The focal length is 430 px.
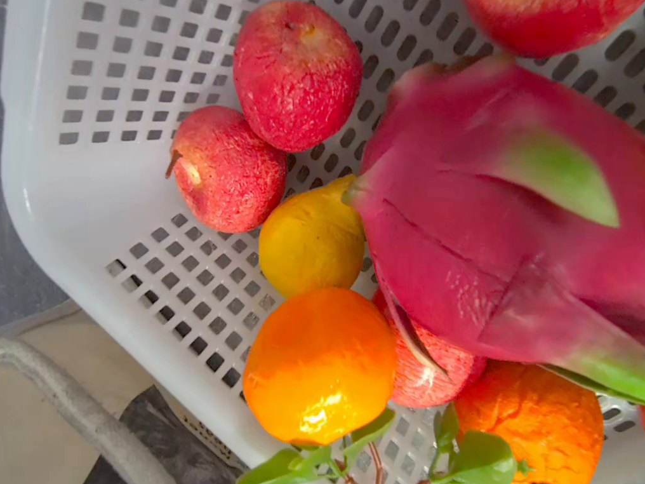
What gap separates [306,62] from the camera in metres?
0.166

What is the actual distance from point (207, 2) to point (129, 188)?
9.0 centimetres

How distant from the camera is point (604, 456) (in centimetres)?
22.3

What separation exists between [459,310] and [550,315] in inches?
0.97

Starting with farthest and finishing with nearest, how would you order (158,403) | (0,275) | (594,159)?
(0,275), (158,403), (594,159)

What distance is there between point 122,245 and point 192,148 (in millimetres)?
56

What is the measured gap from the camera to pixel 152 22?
172mm

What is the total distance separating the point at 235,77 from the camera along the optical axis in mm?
178

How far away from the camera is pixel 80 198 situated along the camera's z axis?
19.7cm

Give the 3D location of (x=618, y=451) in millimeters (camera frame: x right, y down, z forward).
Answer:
(155, 103, 220)

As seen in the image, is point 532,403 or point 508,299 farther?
point 532,403

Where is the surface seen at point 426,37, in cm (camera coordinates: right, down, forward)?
(4.5, -8.3, 19.1)

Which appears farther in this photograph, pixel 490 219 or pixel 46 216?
pixel 46 216

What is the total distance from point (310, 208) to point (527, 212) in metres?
0.100

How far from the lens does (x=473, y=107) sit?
0.422 feet

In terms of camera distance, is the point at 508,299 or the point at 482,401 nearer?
the point at 508,299

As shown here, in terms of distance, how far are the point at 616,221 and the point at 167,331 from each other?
0.173 meters

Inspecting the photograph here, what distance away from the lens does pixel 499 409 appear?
18.5 centimetres

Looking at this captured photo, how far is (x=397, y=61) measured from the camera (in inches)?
7.83

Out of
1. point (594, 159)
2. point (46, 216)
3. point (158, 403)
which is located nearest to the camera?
point (594, 159)

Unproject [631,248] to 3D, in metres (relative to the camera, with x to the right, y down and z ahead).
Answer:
(0.081, 0.002, 0.113)

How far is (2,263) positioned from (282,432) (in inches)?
15.59

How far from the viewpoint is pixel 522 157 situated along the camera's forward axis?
11.0 centimetres
